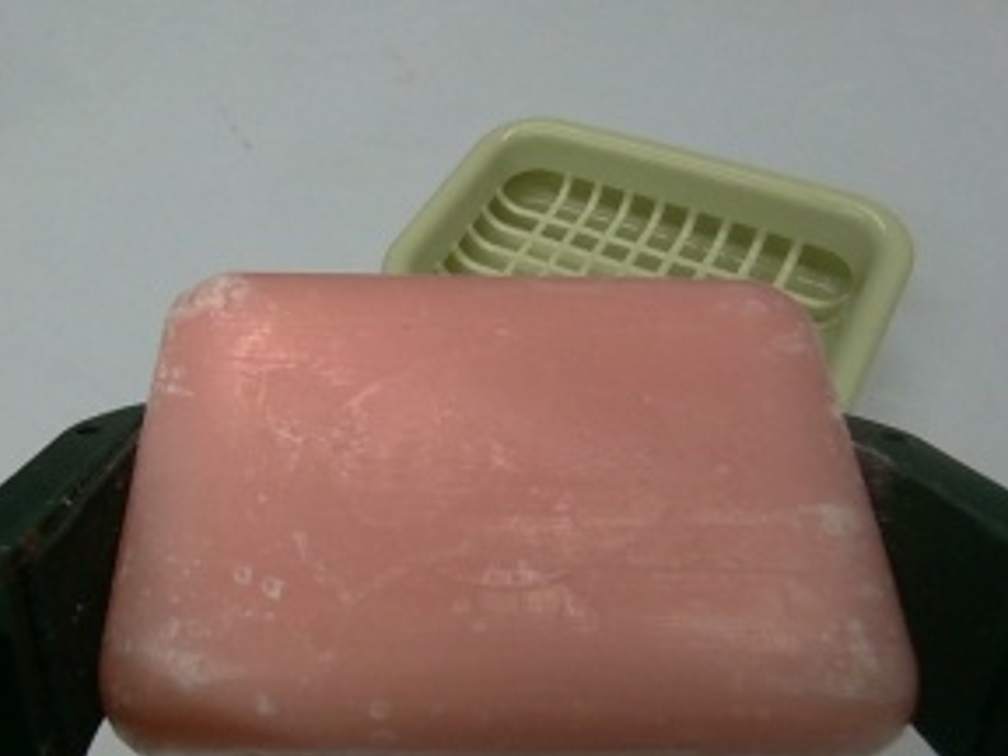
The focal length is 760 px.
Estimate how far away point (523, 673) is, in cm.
6.5
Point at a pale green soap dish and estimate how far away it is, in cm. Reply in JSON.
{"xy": [568, 201], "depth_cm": 23.8}
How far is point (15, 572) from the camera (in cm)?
6.4
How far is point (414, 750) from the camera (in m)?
0.066
